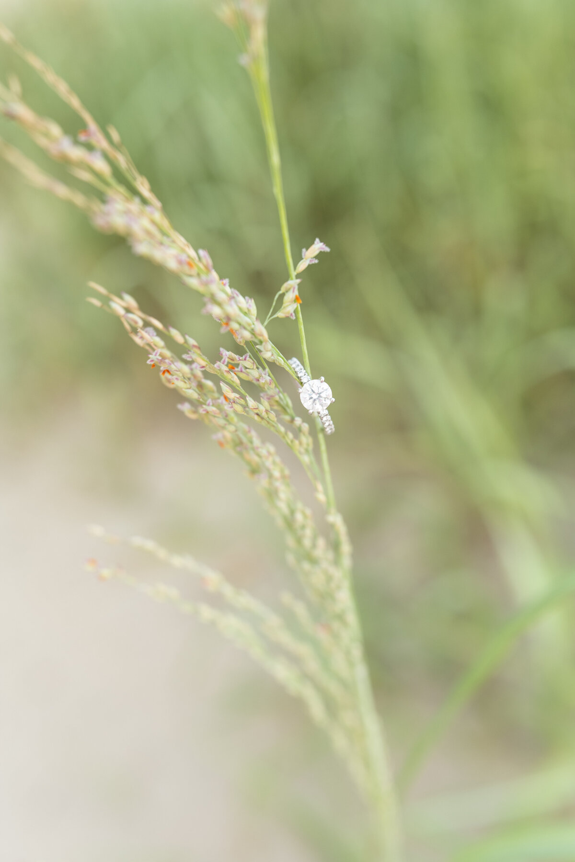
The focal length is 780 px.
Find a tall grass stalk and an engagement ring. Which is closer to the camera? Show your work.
Tall grass stalk: pixel (359, 671), depth ≈ 20.4 cm
Engagement ring: pixel (315, 395), depth ≈ 15.3 cm
Comparison: 15.3 < 20.4
Closer: engagement ring
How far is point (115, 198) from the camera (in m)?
0.127
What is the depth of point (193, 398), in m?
0.150
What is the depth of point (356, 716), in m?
0.214
